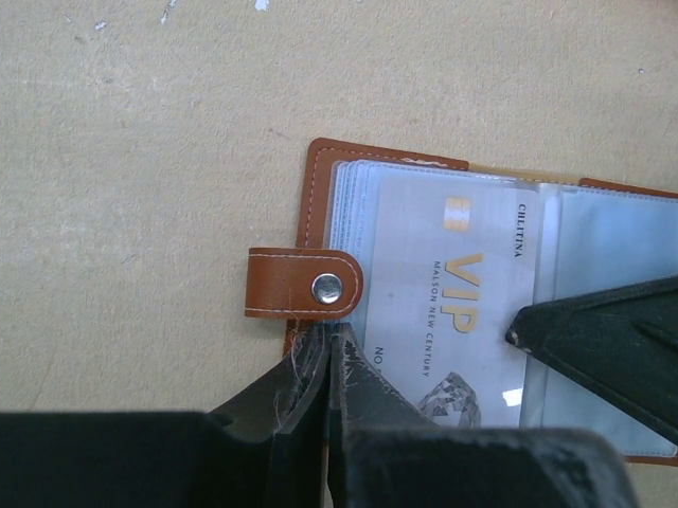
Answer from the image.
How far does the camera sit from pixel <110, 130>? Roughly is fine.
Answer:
15 cm
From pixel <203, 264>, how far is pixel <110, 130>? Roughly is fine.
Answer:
5 cm
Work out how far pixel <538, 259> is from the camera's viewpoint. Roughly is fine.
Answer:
16 cm
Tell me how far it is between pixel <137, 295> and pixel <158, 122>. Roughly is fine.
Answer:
6 cm
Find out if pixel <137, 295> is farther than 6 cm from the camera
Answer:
yes
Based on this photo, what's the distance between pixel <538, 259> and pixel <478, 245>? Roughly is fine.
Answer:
2 cm
